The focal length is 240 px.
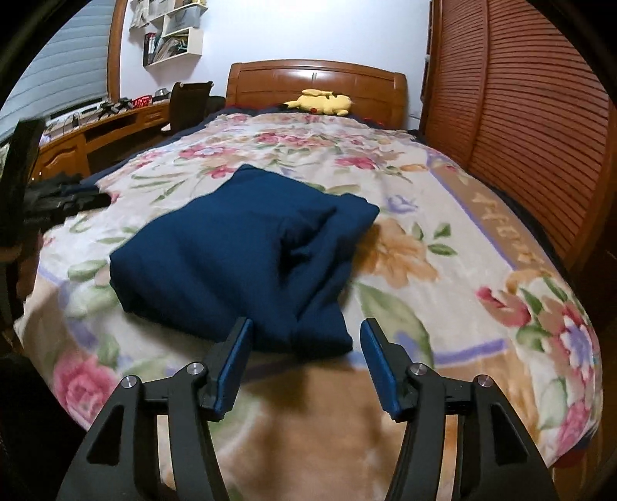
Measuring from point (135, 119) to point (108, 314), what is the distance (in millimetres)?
1735

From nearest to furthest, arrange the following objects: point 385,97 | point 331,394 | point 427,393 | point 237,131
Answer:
point 427,393 < point 331,394 < point 237,131 < point 385,97

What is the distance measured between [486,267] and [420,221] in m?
0.146

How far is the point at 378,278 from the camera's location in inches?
10.32

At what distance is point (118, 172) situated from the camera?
1.942 ft

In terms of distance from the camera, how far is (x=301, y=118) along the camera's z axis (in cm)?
132.2

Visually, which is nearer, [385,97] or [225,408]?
[225,408]

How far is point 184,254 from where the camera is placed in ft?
0.569

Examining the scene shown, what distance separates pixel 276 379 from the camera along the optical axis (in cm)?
15.8

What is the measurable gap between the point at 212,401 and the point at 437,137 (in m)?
1.475

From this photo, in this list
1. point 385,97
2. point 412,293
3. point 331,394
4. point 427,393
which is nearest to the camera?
point 427,393

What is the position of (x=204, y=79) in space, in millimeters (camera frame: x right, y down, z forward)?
(-909, -1635, 1521)

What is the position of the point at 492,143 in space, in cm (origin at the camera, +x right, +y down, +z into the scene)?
(66.6, -42.1, 57.2)

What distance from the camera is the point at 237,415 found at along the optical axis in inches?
5.25

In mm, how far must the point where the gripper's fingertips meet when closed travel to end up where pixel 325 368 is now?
60

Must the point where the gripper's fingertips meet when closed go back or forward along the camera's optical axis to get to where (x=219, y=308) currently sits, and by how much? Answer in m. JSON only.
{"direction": "forward", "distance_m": 0.029}

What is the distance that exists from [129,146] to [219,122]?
0.709 meters

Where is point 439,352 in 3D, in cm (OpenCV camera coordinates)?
(12.1, 8.2, 18.0)

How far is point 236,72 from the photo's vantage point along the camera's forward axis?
1437mm

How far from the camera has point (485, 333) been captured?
0.615 ft

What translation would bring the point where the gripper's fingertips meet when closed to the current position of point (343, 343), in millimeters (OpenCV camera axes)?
(27, 23, 37)

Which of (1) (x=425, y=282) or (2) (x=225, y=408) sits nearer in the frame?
(2) (x=225, y=408)

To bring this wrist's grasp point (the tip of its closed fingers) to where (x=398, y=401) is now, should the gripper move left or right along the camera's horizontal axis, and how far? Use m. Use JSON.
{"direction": "right", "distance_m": 0.029}

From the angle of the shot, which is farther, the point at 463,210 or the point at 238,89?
the point at 238,89

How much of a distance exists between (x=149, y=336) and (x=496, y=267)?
1.425ft

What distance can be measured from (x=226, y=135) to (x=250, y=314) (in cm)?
105.9

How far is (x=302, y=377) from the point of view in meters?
0.161
